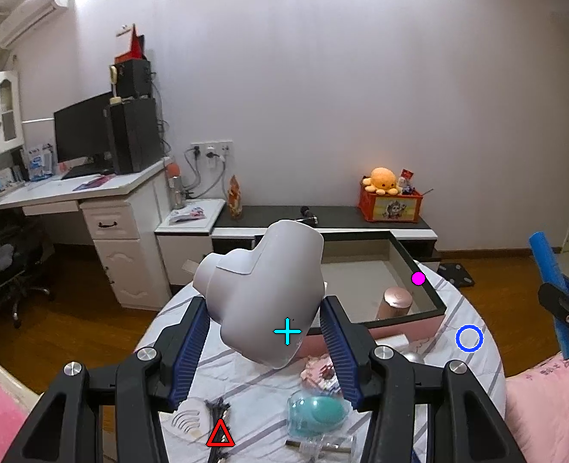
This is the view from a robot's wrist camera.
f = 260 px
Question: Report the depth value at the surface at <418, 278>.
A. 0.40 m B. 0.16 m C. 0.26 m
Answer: A

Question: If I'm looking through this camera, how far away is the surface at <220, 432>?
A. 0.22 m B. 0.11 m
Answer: A

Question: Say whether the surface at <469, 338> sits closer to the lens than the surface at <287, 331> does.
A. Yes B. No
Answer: B

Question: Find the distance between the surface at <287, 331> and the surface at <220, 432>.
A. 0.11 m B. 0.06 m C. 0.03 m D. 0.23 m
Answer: D

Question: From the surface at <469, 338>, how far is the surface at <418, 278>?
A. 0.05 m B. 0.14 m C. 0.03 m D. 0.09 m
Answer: B

